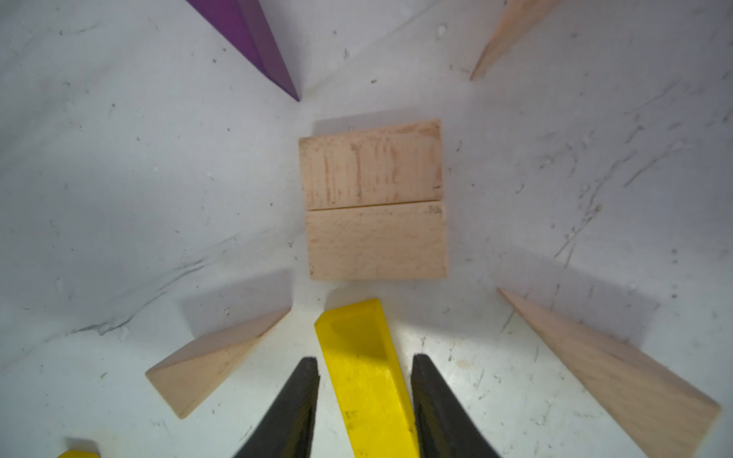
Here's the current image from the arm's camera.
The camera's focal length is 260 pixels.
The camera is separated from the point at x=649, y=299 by 104mm.
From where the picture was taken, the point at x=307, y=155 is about 112mm away.
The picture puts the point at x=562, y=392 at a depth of 113mm.
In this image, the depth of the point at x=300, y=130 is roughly 125mm.
